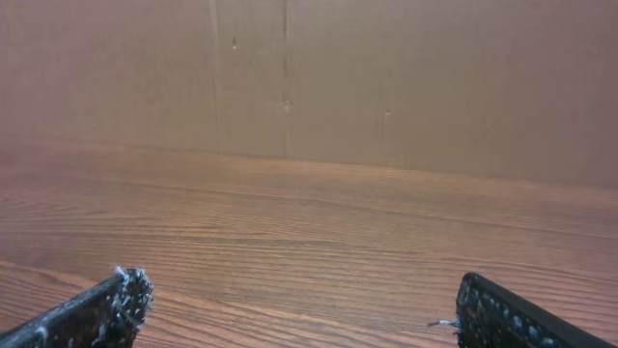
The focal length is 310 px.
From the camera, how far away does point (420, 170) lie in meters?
0.606

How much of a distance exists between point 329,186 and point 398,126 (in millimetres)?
177

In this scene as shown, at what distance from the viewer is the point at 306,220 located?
1.473 feet

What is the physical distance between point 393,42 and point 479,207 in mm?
307

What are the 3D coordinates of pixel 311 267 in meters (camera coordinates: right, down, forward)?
(0.006, 0.110, 0.364)

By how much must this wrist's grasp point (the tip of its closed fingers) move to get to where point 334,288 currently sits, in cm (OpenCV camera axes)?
(3.1, 8.9, 24.1)

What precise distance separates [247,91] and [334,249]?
0.374 metres

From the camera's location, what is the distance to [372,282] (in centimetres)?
34.3

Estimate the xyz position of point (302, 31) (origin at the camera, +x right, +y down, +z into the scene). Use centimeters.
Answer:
(-0.6, -25.2, 55.9)

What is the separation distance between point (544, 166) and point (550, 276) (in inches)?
11.47

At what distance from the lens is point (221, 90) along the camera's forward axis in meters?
0.628

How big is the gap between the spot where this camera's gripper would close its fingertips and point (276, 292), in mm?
254

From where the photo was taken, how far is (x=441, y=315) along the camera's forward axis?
0.997 feet

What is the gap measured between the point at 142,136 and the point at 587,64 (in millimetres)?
849

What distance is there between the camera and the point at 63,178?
568 millimetres

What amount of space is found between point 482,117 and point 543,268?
285 mm

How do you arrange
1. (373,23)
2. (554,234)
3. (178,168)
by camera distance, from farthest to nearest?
(178,168), (373,23), (554,234)

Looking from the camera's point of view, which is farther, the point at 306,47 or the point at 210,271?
the point at 306,47

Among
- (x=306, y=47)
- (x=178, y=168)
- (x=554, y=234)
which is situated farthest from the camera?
(x=178, y=168)

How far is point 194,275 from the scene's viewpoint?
0.350 meters

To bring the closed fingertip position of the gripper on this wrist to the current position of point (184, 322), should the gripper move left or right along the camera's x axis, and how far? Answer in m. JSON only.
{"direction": "left", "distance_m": 0.115}

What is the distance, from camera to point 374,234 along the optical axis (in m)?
0.421

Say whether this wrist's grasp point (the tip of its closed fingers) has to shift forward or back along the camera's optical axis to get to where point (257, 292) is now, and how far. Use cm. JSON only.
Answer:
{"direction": "forward", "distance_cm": 23.4}

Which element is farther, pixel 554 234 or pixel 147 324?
pixel 554 234

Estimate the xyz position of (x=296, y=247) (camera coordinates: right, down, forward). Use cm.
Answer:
(-1.2, 9.5, 39.5)

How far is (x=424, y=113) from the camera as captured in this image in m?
0.570

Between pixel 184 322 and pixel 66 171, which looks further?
pixel 66 171
